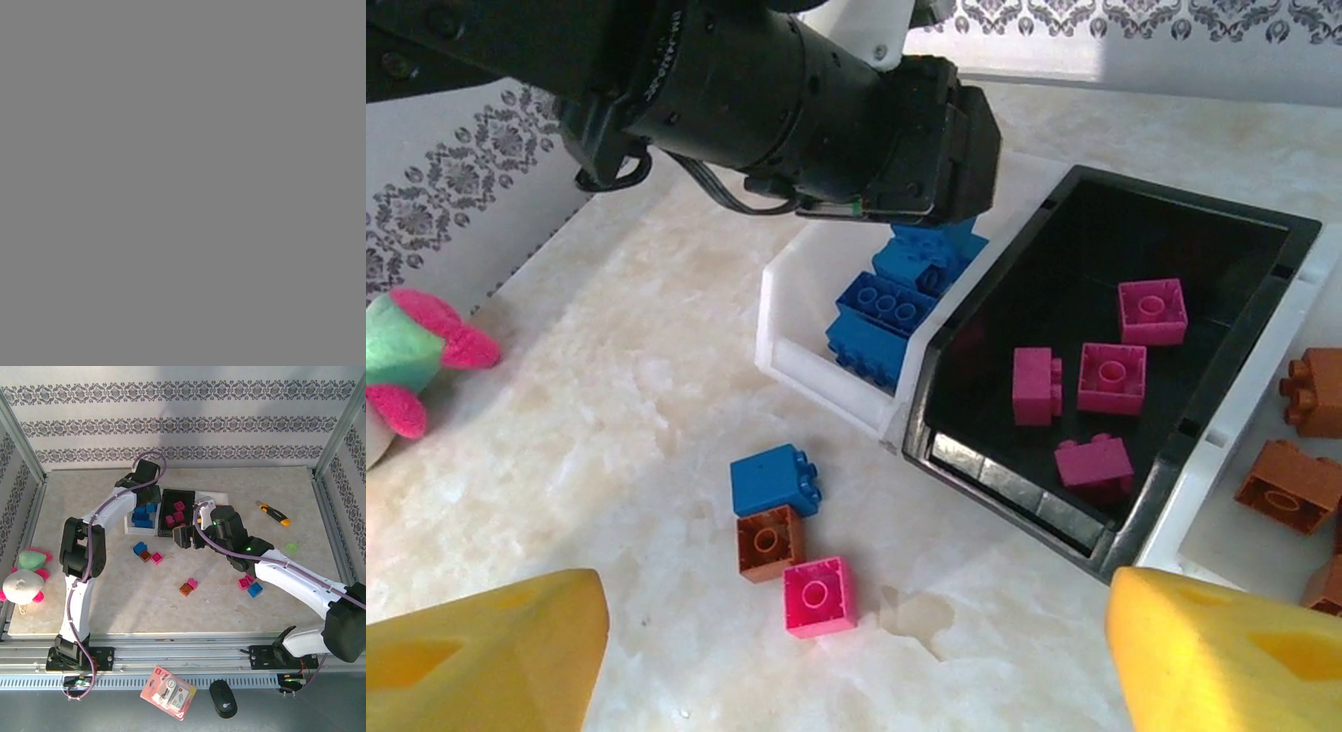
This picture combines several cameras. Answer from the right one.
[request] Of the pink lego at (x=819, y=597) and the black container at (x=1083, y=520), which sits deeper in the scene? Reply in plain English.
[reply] In terms of distance to the camera, between the pink lego at (x=819, y=597) and the black container at (x=1083, y=520) the larger belongs to the pink lego.
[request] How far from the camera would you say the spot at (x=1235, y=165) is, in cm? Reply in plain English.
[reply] The z-distance from the camera to the spot at (x=1235, y=165) is 39.8 cm.
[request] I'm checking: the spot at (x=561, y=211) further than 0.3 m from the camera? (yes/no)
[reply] Yes.
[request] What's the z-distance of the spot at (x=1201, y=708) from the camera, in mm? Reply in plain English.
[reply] From where the picture was taken, the spot at (x=1201, y=708) is about 70 mm away.
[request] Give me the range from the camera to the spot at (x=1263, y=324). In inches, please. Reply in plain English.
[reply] Seen from the camera, the spot at (x=1263, y=324) lies at a depth of 9.7 in.
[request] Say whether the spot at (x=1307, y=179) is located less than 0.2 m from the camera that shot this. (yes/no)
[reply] No.
